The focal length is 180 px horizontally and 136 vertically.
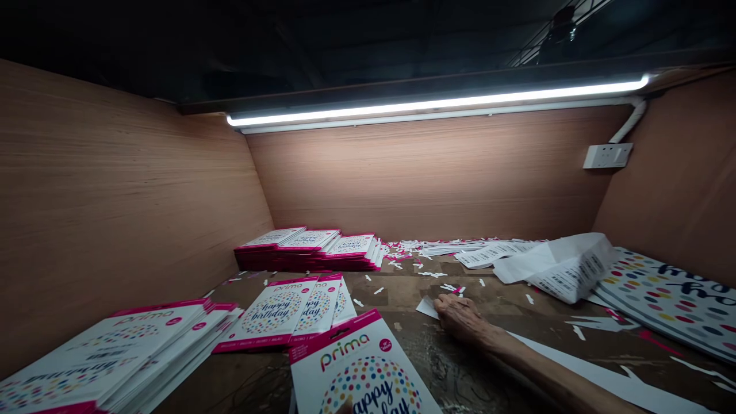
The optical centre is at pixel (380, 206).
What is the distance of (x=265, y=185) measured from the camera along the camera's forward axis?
2.214ft

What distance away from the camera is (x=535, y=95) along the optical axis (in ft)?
1.613

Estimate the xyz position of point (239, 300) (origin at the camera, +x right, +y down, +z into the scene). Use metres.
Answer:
(-0.348, 0.310, 0.448)

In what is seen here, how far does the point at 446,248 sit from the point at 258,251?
2.016ft

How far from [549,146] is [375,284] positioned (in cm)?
76.5

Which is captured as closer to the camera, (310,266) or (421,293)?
(421,293)

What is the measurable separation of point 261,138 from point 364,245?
589 mm

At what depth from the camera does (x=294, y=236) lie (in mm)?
632

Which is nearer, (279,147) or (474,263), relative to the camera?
(474,263)

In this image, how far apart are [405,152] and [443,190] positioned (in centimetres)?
21.7

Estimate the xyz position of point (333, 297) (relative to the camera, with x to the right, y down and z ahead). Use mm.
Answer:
(-107, 286, 426)

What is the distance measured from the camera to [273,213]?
0.726m

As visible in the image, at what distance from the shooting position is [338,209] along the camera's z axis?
0.684 m

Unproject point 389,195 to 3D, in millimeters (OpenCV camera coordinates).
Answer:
(36, -53, 653)

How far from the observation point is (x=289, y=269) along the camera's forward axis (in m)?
0.559

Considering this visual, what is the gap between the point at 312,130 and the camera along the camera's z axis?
59.0cm

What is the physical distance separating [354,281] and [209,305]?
0.990ft

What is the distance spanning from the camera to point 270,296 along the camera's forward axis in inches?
17.48

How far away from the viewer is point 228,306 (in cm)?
36.7

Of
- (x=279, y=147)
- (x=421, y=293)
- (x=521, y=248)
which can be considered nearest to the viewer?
(x=421, y=293)

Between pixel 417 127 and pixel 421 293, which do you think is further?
pixel 417 127

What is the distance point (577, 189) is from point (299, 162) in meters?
0.967

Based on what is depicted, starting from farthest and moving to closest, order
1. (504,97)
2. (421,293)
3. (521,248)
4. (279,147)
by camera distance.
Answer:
(279,147) > (521,248) > (504,97) > (421,293)
